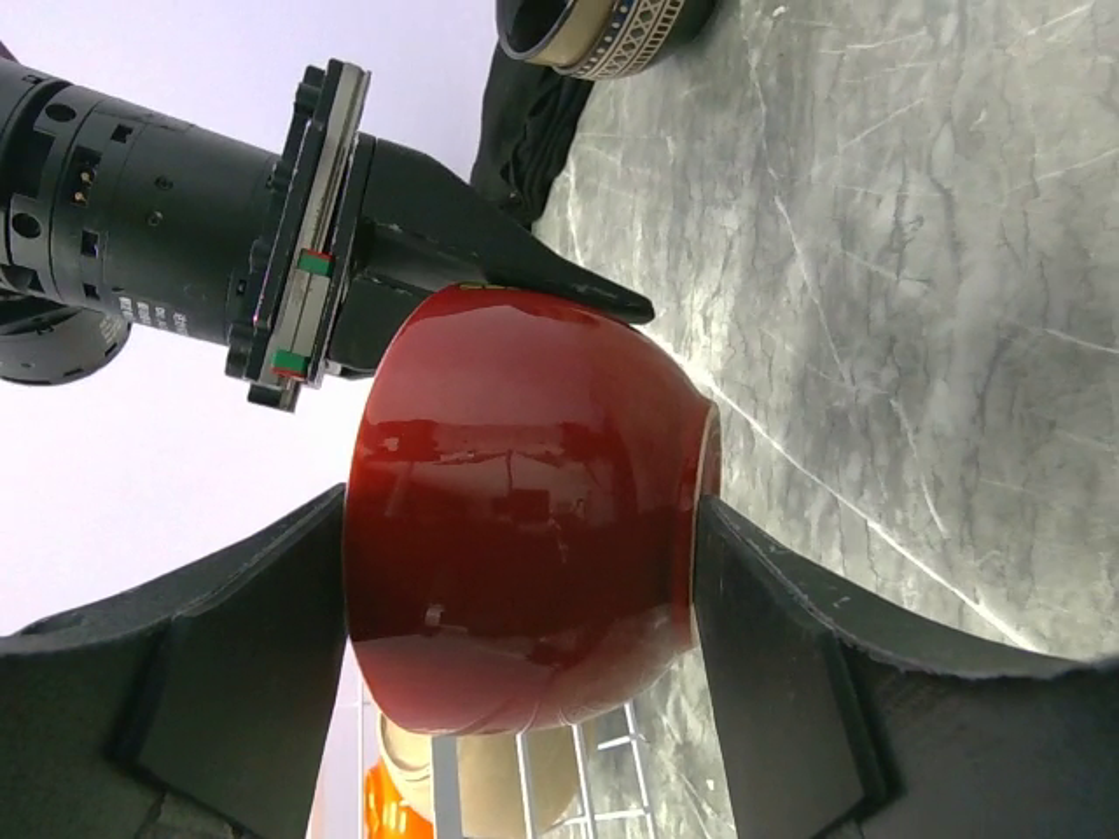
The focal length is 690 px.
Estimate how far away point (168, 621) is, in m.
0.077
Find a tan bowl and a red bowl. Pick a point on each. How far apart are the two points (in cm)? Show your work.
Tan bowl: pixel (486, 769), depth ≈ 29.6 cm
Red bowl: pixel (537, 450), depth ≈ 12.2 cm
Gap across the image ≈ 14.8 cm
Depth gap = 29.6 − 12.2 = 17.4 cm
Total distance = √(gap across the image² + depth gap²) = √(14.8² + 17.4²) = 22.8 cm
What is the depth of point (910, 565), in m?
0.210
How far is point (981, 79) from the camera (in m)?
0.202
